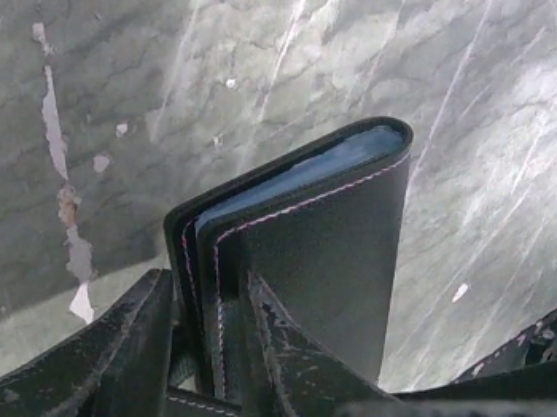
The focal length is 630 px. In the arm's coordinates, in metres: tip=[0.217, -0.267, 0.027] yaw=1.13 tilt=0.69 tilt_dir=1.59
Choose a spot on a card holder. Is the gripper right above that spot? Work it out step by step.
Card holder: pixel (311, 220)
Spot straight below the gripper: (234, 288)
Error right in the image ≈ 0.023 m
Error up in the image ≈ 0.010 m
Image right, in the arm's axes = (cos(yaw), sin(yaw)) = (cos(1.13), sin(1.13)) = (0.427, 0.904)
Image up, in the arm's axes = (-sin(yaw), cos(yaw)) = (-0.904, 0.427)
Move = error right × image right + error up × image up = 0.023 × (0.427, 0.904) + 0.010 × (-0.904, 0.427) = (0.001, 0.025) m
New position = tip + move = (0.217, -0.267) + (0.001, 0.025) = (0.218, -0.242) m
Distance to move = √(0.001² + 0.025²) = 0.025 m
Lined up (within 0.02 m)? 0.025 ≥ 0.02, so no
